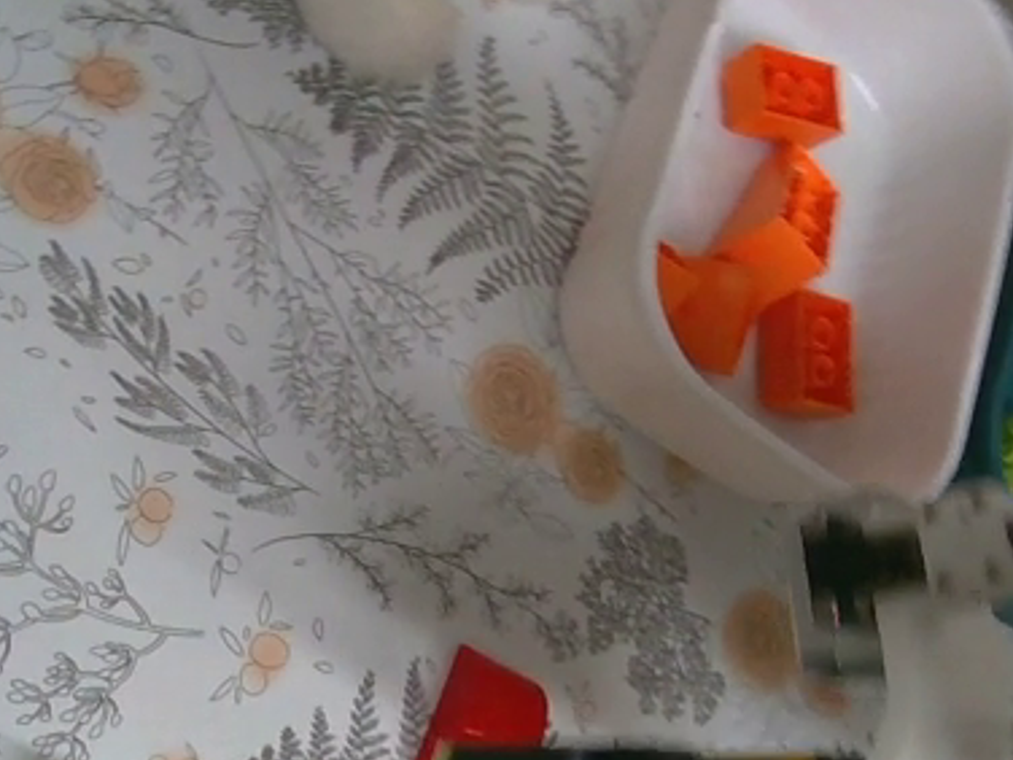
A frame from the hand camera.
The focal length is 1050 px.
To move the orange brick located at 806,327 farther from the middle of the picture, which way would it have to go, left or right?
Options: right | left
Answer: right
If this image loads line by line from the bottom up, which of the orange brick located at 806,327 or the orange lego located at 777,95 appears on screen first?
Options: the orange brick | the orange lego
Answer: the orange brick
